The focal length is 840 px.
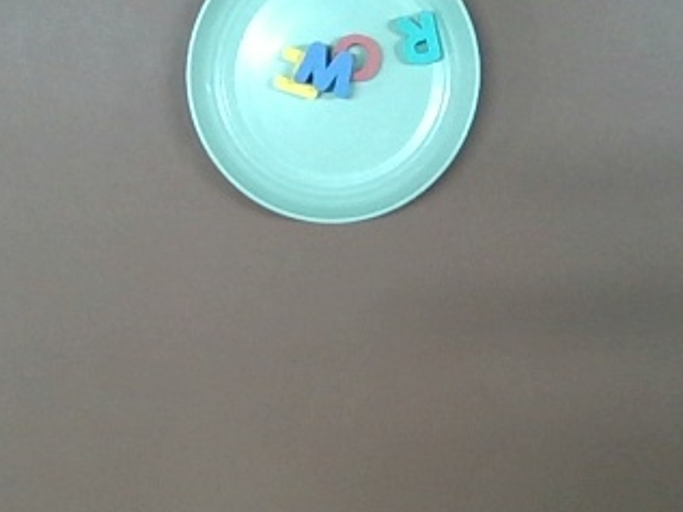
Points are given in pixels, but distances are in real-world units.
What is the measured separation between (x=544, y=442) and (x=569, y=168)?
0.696 ft

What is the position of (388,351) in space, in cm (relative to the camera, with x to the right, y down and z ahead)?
(3.5, 7.3, 63.6)

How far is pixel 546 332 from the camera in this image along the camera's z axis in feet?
2.079

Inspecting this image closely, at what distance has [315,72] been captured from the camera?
0.574 meters

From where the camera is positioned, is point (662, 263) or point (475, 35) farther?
point (662, 263)

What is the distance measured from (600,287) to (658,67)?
0.532 ft

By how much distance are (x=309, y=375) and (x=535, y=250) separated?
0.634ft

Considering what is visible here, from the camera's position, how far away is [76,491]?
65.7 centimetres

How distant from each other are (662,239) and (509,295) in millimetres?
118

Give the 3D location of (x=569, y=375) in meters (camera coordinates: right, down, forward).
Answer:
(0.173, 0.091, 0.641)

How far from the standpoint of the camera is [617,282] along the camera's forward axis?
2.055ft

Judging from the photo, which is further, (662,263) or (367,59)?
(662,263)

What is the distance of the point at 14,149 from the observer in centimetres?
60.1

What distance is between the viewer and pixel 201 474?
2.150 feet

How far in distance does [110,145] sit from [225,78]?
98 millimetres

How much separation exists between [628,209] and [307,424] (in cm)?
28.9

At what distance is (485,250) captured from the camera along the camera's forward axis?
62.0 centimetres

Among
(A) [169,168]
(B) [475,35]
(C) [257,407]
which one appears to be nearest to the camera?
(B) [475,35]

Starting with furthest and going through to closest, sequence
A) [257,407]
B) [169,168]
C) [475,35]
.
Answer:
1. [257,407]
2. [169,168]
3. [475,35]

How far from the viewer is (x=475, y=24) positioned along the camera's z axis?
0.586 meters

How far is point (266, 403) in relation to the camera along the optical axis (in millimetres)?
643

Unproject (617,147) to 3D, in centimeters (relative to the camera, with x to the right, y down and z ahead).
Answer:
(19.7, -7.8, 60.5)
